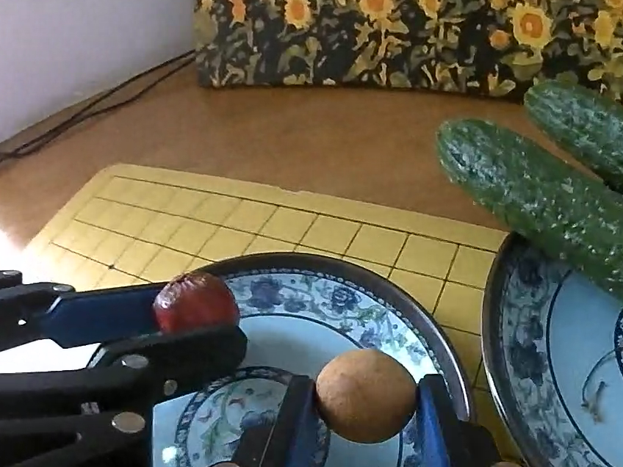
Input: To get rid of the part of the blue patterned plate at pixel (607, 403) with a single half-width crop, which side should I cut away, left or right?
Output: right
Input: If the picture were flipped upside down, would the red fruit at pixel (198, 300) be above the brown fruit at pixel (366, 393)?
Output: no
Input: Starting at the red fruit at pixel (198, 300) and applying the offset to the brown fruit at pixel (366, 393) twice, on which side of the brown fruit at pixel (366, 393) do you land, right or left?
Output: right
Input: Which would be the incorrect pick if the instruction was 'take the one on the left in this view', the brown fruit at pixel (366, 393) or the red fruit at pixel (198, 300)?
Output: the brown fruit
